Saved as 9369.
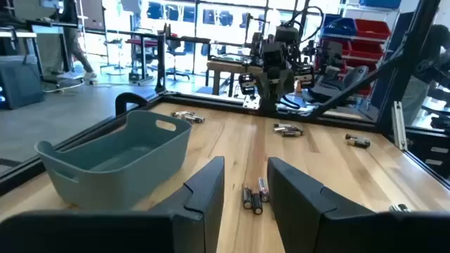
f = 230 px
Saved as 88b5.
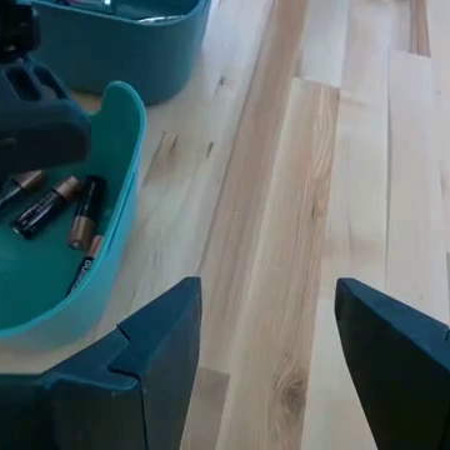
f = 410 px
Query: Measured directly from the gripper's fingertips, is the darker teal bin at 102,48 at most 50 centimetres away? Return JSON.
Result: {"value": true}
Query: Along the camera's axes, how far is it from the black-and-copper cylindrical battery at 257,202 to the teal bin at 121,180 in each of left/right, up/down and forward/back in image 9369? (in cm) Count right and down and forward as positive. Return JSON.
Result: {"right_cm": -15.6, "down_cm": -4.4, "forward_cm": -6.2}
